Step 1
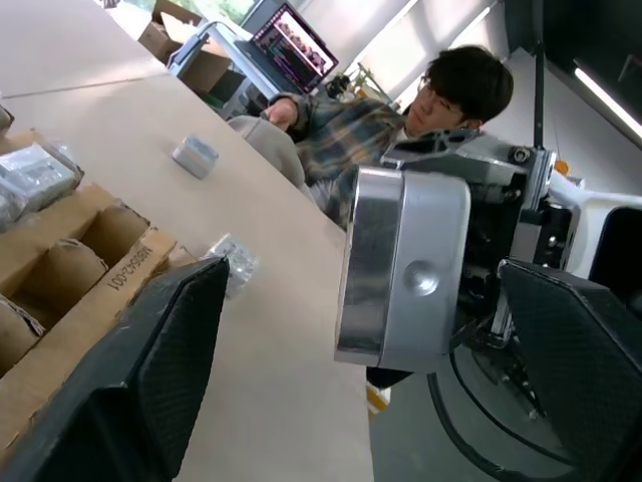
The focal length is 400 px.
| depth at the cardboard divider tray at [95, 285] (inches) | 7.4 |
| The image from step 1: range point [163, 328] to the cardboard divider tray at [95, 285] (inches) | 5.8 |
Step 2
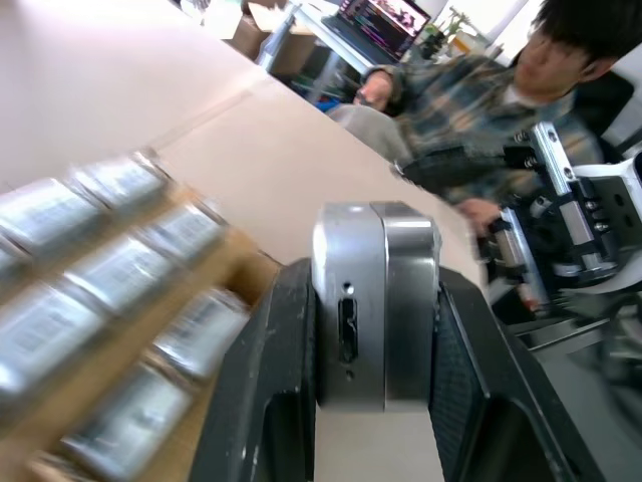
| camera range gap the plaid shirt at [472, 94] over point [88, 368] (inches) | 32.3 |
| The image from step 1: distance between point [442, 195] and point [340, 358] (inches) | 1.8 |
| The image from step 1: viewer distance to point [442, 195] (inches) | 3.7 |
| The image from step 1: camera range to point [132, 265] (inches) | 8.4 |
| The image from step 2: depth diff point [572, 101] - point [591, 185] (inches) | 29.7 |
